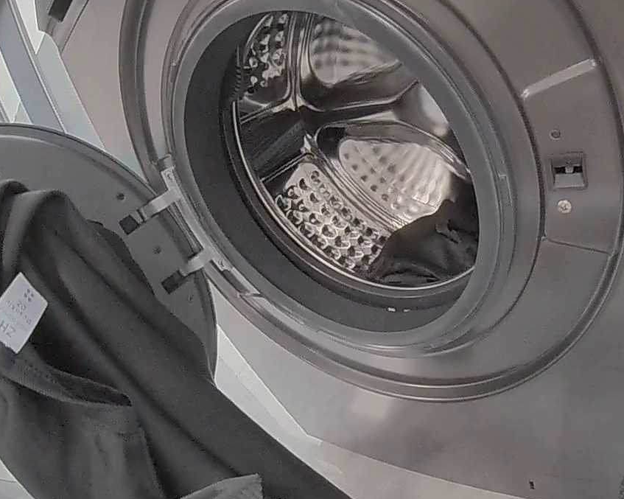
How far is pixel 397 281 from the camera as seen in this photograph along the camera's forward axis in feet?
1.43

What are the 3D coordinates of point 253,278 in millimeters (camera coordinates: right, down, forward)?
(-65, 32, 436)

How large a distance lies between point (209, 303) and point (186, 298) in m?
0.04

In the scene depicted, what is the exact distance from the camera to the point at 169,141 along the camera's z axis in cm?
39.3

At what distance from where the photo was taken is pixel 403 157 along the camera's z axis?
0.57 meters

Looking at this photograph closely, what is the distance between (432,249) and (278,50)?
386 millimetres

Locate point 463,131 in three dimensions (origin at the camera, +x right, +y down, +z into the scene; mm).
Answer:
(81, -68, 199)

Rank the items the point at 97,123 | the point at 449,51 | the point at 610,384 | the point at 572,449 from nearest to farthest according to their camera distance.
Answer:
the point at 449,51 → the point at 610,384 → the point at 572,449 → the point at 97,123

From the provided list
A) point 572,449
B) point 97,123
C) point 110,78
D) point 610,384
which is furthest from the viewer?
point 97,123

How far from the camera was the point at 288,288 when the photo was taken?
1.422 feet

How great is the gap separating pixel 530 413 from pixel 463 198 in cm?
31.0

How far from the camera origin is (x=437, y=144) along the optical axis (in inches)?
20.13

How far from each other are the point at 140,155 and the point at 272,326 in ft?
0.83

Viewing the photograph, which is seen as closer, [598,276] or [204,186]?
[598,276]

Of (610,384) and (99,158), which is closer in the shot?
(610,384)

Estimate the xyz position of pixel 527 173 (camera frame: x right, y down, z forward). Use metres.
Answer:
(0.117, -0.046, 0.190)

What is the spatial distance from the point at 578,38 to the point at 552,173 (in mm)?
73

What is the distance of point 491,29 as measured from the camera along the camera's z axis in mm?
162

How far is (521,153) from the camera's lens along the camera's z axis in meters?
0.19

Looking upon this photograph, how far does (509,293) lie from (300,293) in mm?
244

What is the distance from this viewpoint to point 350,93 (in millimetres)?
573

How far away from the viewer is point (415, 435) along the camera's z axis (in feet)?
1.44

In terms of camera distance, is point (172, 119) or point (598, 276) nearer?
point (598, 276)
